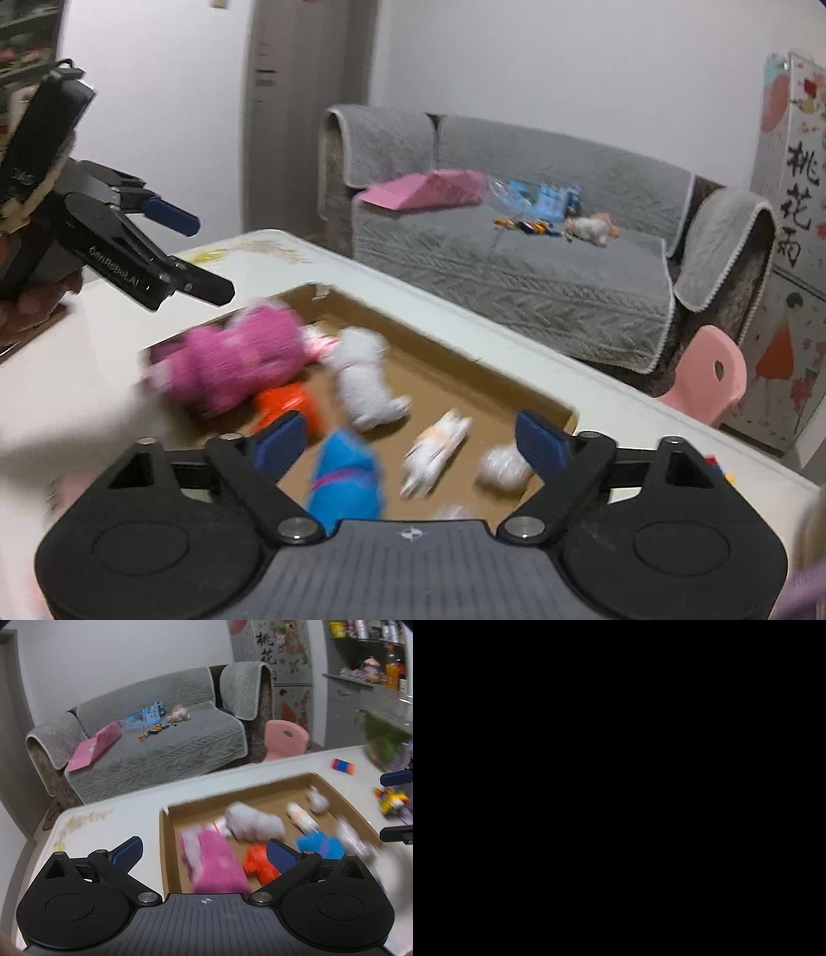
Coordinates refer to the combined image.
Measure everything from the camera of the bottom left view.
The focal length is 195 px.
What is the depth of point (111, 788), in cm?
107.0
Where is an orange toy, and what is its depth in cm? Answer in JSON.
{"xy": [258, 863], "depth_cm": 24.2}
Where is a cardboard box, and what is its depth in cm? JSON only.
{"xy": [170, 847], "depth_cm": 29.5}
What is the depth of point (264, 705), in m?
1.01
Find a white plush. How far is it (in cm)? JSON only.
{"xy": [254, 823], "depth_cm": 27.8}
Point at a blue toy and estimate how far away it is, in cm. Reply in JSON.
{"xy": [320, 845], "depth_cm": 22.5}
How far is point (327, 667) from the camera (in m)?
0.92
